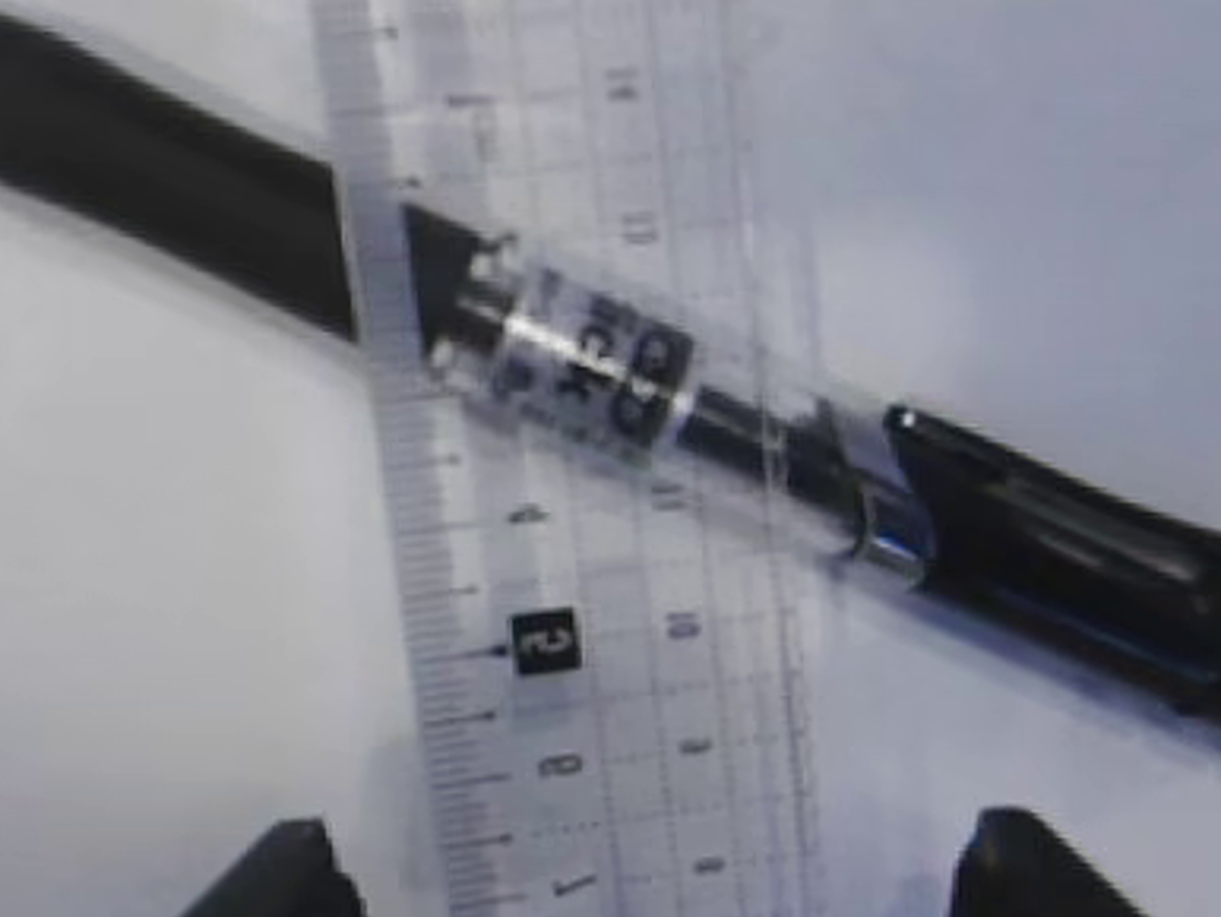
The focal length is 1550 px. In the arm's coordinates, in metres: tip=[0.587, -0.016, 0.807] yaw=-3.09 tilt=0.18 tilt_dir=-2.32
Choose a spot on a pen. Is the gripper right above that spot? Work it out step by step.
Pen: pixel (1203, 618)
Spot straight below the gripper: (635, 834)
Gap right in the image ~ 0.049 m
Gap up in the image ~ 0.016 m
Image right, in the arm's axes = (cos(yaw), sin(yaw)) = (cos(-3.09), sin(-3.09)) = (-0.999, -0.052)
Image up, in the arm's axes = (-sin(yaw), cos(yaw)) = (0.052, -0.999)
Move = gap right * image right + gap up * image up = 0.049 * (-0.999, -0.052) + 0.016 * (0.052, -0.999) = (-0.048, -0.019) m
Goal = tip + move = (0.587, -0.016) + (-0.048, -0.019) = (0.539, -0.035) m
Distance to move = sqrt((-0.048)**2 + (-0.019)**2) = 0.052 m
Lined up (within 0.02 m)? 0.052 >= 0.02, so no
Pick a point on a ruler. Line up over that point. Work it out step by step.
Ruler: pixel (520, 23)
Spot straight below the gripper: (635, 834)
Gap right in the image ~ -0.007 m
Gap up in the image ~ 0.062 m
Image right, in the arm's axes = (cos(yaw), sin(yaw)) = (cos(-3.09), sin(-3.09)) = (-0.999, -0.052)
Image up, in the arm's axes = (-sin(yaw), cos(yaw)) = (0.052, -0.999)
Move = gap right * image right + gap up * image up = -0.007 * (-0.999, -0.052) + 0.062 * (0.052, -0.999) = (0.010, -0.062) m
Goal = tip + move = (0.587, -0.016) + (0.010, -0.062) = (0.597, -0.078) m
Distance to move = sqrt(0.010**2 + (-0.062)**2) = 0.063 m
Already lined up (within 0.02 m)? 0.063 >= 0.02, so no
